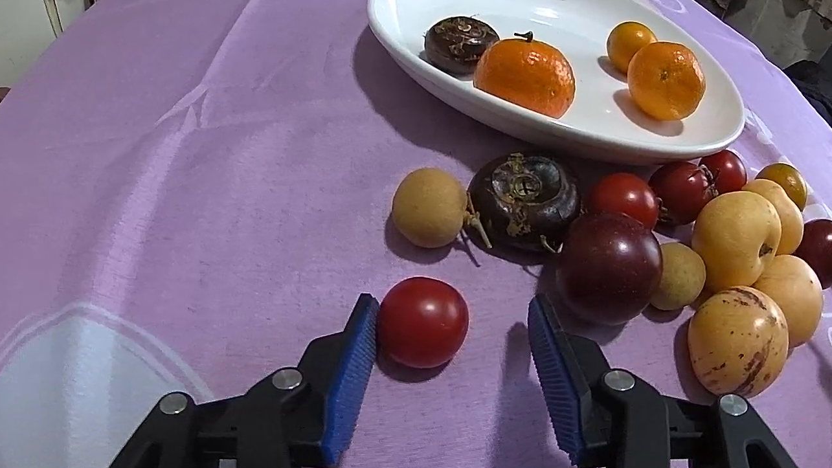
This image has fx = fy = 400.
From this photo, how wide is the red tomato? Roughly is fine. Reply in plain English.
=> That'd be about 0.03 meters.
I want the one farther from the camera, the red tomato or the purple printed cloth. Reply in plain English.
=> I'd go with the purple printed cloth.
Not the pixel distance, the real one: how far is the purple printed cloth at (162, 150) from the red tomato at (425, 322)? Roughly is fine. Reply in plain English.
=> Just about 0.16 meters.
